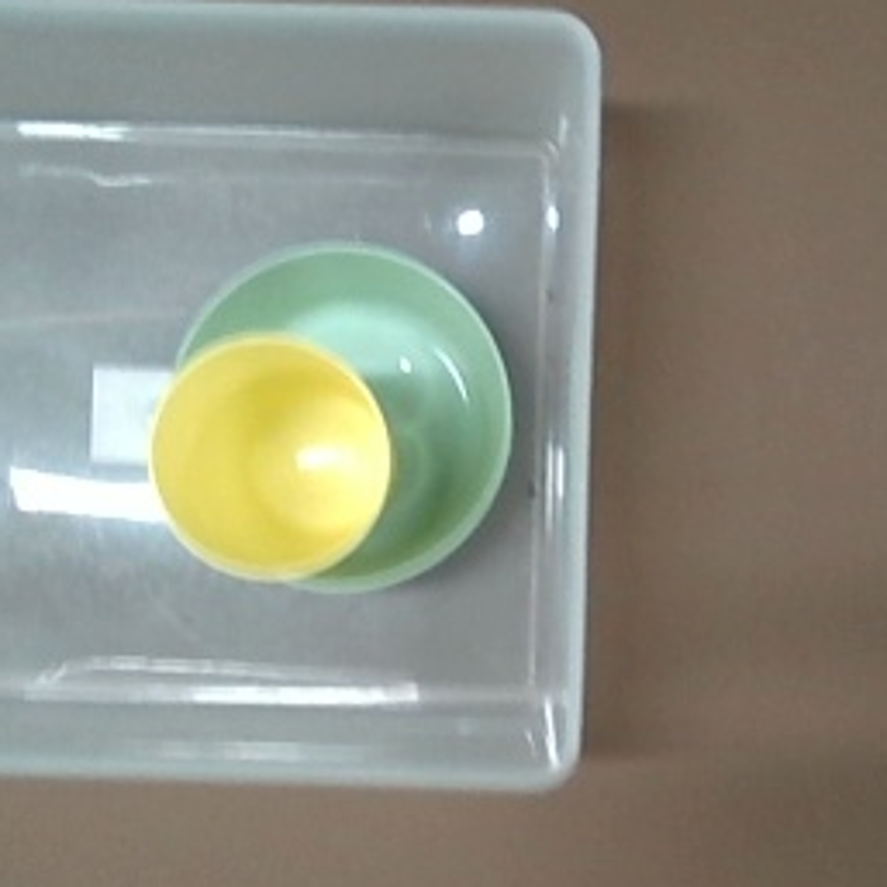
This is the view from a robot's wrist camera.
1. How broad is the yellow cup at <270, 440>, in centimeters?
7.5 cm
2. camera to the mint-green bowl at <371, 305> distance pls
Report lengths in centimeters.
49.8 cm
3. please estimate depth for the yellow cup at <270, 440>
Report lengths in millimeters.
439 mm
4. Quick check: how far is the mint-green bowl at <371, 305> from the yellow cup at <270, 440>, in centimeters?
8.3 cm
